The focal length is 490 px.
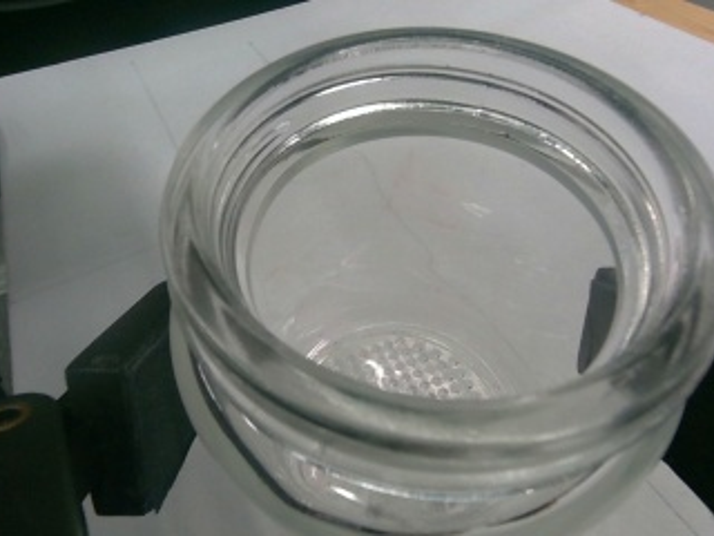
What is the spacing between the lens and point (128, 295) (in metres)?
0.241

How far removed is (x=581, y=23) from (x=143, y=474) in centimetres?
46.5

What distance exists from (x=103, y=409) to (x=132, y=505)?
1.5 cm

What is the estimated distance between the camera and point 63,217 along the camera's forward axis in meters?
0.282

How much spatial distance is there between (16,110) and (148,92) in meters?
0.095

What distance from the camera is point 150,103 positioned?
0.357 m

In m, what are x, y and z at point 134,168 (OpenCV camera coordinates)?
(-0.140, -0.063, 0.308)

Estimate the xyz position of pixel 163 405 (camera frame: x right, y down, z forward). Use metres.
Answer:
(-0.029, 0.020, 0.072)

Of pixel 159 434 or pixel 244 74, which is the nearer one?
pixel 159 434

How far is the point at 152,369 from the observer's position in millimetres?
70

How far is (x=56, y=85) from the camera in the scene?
380 mm

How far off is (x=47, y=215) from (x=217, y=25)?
257mm

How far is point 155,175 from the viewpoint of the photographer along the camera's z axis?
303mm

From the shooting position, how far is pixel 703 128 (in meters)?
0.303

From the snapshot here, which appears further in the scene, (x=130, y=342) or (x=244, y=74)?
(x=244, y=74)

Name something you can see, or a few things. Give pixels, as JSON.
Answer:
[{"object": "jar", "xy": [429, 278]}]

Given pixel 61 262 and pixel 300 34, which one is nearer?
pixel 61 262

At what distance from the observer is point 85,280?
0.818ft
